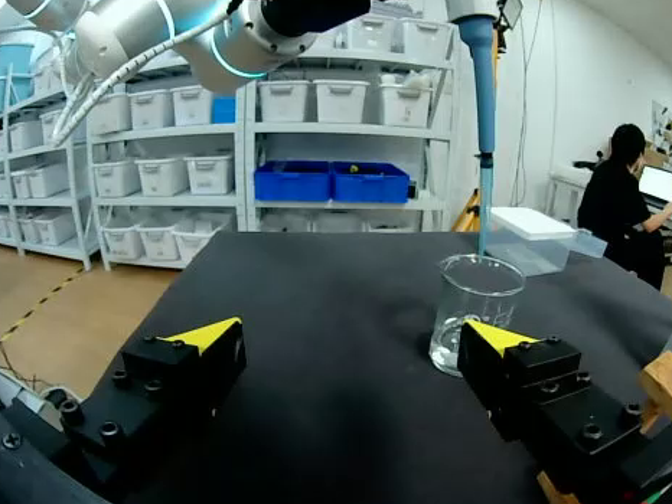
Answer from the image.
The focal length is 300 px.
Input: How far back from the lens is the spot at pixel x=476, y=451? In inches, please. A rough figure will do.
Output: about 6 in
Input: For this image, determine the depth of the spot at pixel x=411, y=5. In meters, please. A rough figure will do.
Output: about 1.62 m
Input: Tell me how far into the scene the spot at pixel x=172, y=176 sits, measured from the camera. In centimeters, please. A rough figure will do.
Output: about 160 cm
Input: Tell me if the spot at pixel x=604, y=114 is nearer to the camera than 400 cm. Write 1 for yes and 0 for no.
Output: 1
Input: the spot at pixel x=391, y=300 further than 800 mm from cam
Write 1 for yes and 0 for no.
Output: 0
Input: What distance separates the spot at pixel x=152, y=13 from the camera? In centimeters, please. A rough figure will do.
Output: about 20 cm
